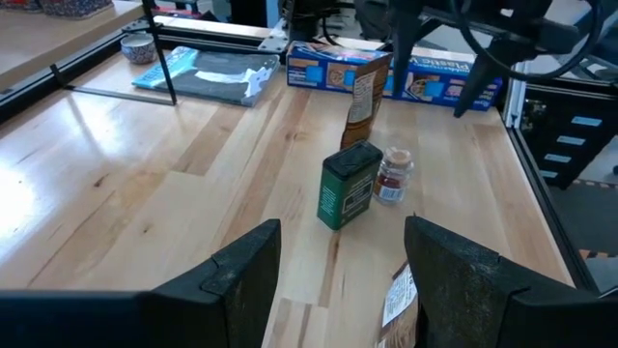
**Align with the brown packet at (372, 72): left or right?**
right

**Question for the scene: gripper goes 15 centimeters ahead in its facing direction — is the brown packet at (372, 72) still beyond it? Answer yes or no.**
yes

